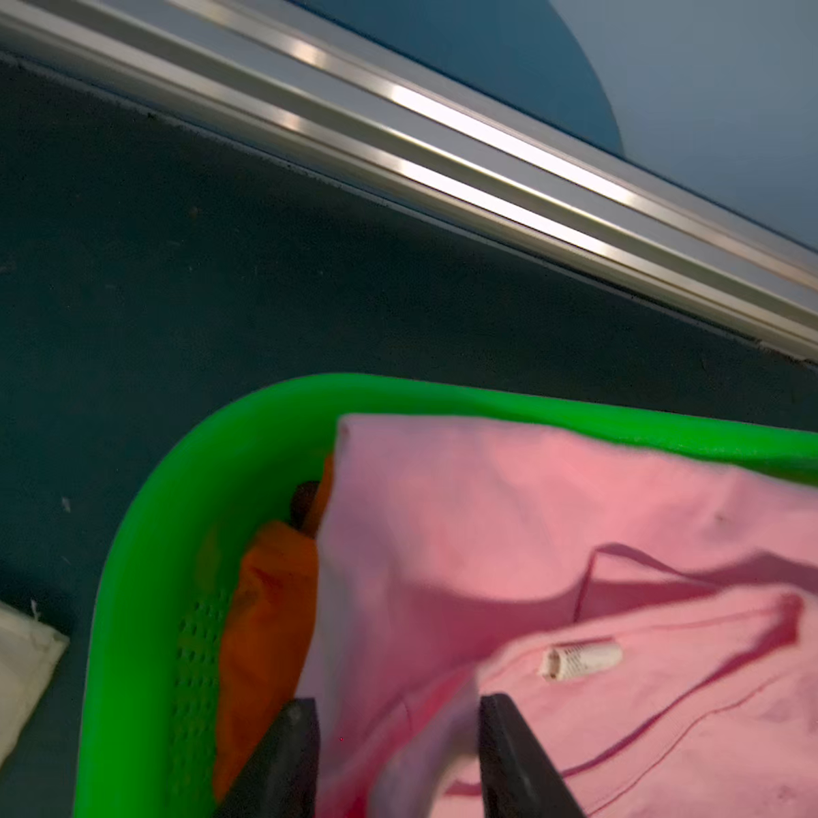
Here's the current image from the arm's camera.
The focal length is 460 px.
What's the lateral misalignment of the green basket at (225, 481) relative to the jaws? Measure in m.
left 0.058 m

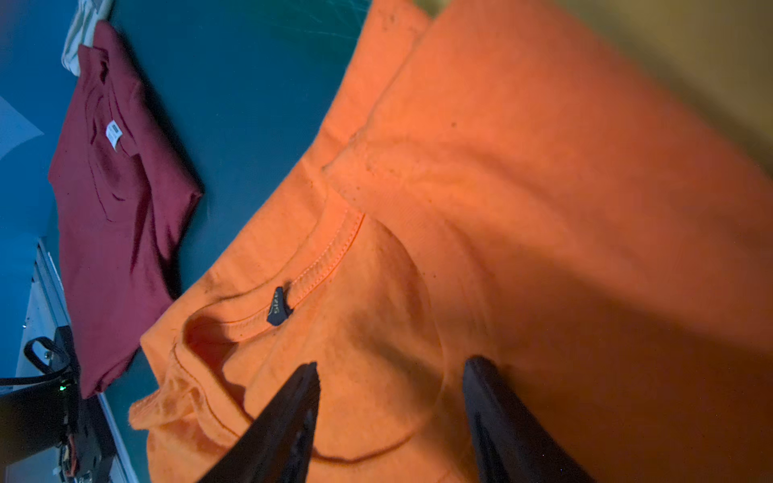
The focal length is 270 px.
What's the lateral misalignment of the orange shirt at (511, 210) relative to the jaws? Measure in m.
right 0.039 m

